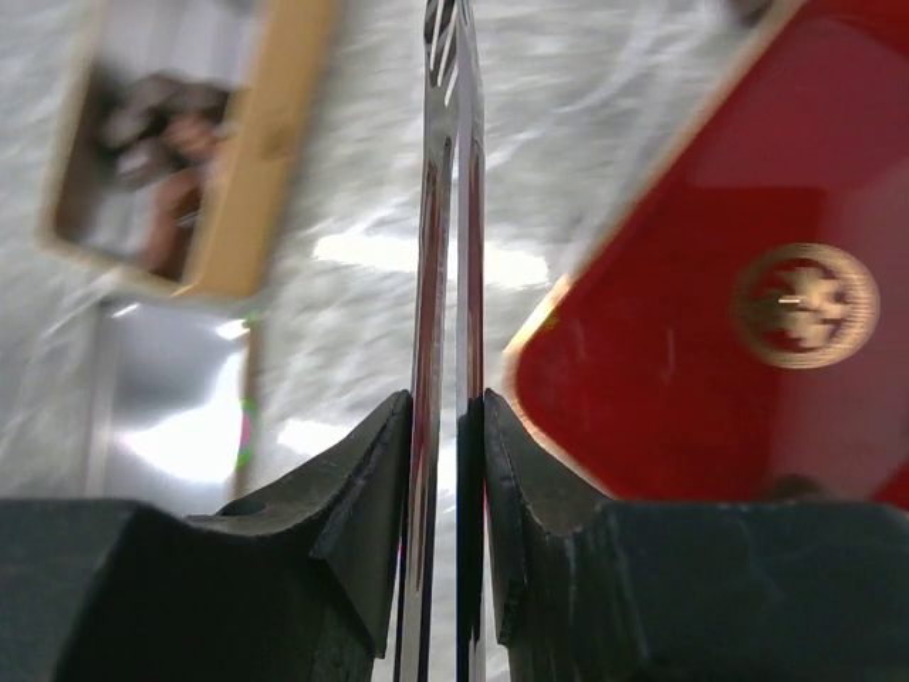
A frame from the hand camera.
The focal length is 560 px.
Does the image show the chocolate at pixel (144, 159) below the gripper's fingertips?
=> No.
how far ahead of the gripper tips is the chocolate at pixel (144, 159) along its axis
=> About 21.2 cm.
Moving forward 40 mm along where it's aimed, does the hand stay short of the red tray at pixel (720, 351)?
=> Yes
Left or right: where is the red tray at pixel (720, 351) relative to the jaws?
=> right
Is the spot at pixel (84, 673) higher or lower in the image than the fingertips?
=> In the image, the spot at pixel (84, 673) appears lower than the fingertips.
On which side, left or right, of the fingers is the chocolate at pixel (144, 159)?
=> I'm going with left.
